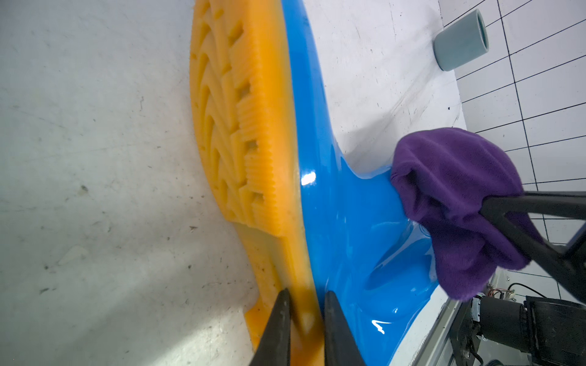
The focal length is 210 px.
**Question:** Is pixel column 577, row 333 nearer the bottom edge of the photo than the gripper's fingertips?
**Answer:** yes

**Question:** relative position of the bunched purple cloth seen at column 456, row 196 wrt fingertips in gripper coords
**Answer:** right by 130 millimeters / up by 3 millimeters / forward by 82 millimeters

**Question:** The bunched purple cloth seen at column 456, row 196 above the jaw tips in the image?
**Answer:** yes

